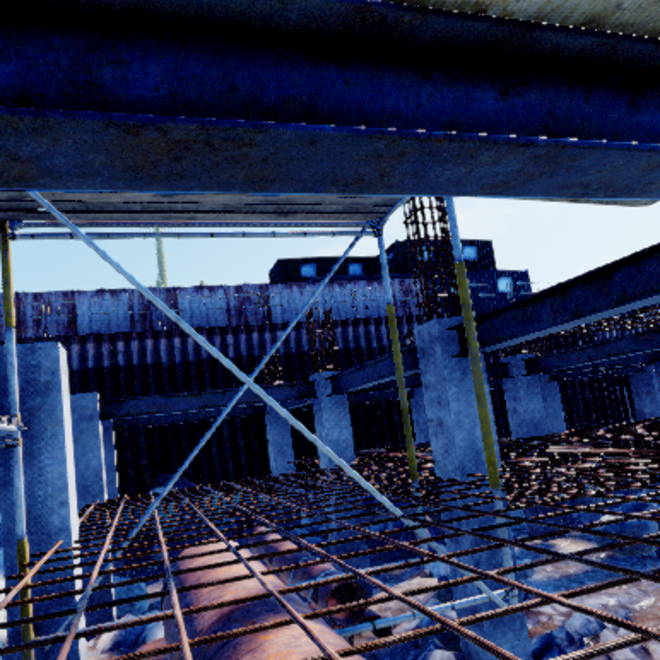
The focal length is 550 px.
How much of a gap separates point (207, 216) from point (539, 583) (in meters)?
8.34

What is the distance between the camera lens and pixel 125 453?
18874 millimetres

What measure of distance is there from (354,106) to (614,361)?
49.6ft

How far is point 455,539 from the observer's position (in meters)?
6.83

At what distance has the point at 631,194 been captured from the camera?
80.3 inches

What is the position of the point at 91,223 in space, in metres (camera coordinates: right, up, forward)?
(-2.43, 1.07, 5.55)

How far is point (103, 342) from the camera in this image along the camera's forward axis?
63.7ft

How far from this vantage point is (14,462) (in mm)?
4855

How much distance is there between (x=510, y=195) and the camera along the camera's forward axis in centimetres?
190

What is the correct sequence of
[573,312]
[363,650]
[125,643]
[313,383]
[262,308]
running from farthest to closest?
1. [262,308]
2. [313,383]
3. [125,643]
4. [573,312]
5. [363,650]

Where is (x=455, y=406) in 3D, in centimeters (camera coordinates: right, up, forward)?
(156, -98, 685)

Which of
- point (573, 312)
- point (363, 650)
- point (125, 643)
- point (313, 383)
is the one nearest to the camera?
point (363, 650)

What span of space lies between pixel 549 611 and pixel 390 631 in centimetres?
249

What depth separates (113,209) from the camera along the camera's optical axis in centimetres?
541

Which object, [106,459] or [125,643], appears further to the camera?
[106,459]

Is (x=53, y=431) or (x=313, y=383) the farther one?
(x=313, y=383)

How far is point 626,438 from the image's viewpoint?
9412 mm

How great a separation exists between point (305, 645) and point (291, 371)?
61.1ft

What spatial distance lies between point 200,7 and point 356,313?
79.8 ft

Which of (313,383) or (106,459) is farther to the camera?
(106,459)

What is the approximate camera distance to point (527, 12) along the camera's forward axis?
1612mm

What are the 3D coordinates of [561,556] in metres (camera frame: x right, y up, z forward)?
(1.14, -1.12, 2.67)

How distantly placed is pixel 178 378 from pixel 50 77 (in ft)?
64.0
